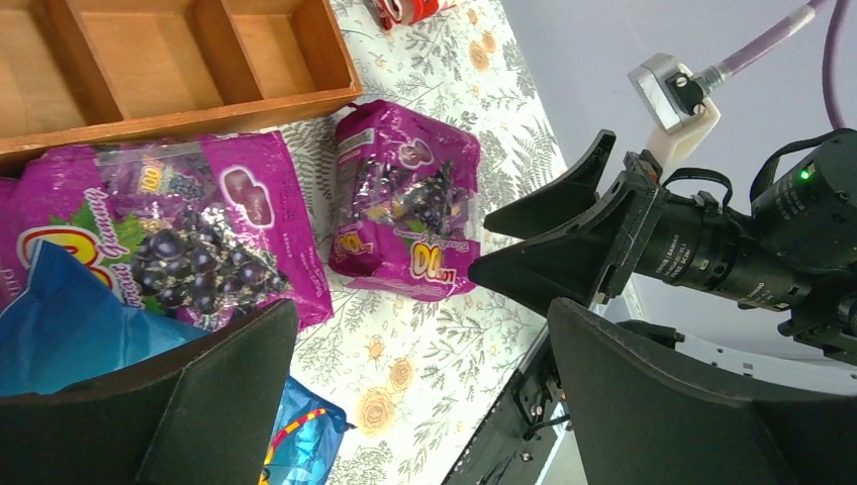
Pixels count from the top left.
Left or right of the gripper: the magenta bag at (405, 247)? left
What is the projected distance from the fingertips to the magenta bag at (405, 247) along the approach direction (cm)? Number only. 13.4
